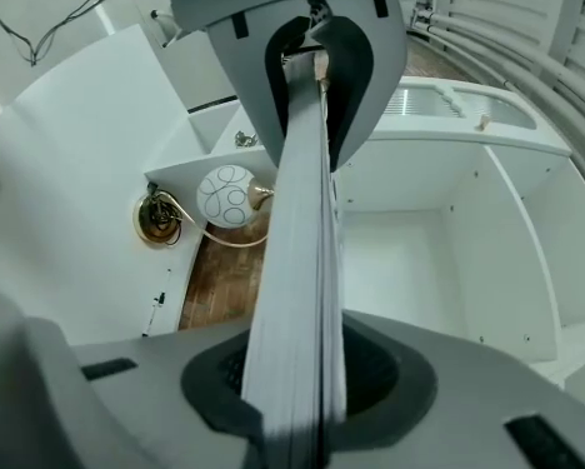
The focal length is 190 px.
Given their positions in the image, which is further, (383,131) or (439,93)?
(439,93)

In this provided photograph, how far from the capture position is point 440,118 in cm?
25.7

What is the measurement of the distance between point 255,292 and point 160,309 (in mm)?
293

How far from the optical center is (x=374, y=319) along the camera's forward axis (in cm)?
8.9

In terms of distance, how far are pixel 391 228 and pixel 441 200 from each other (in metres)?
0.159

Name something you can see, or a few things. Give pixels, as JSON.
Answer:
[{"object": "book", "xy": [293, 315]}]

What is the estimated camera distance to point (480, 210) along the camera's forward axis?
266 millimetres

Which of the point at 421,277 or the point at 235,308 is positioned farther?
the point at 235,308

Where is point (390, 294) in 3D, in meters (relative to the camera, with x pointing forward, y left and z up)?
(0.394, -0.224, -0.144)

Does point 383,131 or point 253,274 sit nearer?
point 383,131

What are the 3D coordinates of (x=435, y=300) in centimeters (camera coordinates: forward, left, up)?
(35.3, -32.5, -16.2)

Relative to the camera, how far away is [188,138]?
1.929 ft

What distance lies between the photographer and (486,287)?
25.0 cm

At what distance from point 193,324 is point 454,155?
0.816 m

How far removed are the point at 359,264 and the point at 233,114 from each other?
599mm

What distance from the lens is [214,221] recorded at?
367mm

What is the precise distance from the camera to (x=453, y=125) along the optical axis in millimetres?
242

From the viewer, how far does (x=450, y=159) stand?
28.6 cm
